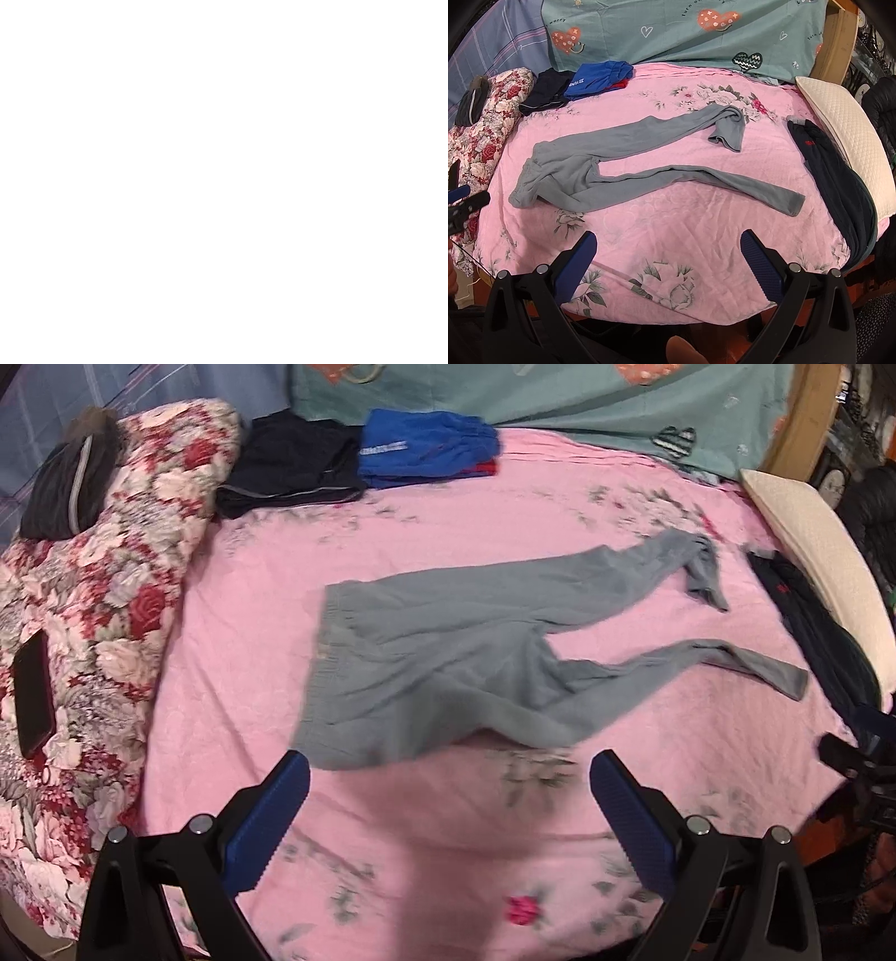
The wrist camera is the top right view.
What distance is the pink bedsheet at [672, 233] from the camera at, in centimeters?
27.3

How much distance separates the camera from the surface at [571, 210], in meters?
0.282

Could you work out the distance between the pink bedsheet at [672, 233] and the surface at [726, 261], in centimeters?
10.0

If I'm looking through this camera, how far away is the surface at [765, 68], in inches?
21.2

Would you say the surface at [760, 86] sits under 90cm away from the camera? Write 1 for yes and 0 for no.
1

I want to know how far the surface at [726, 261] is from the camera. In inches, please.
9.5

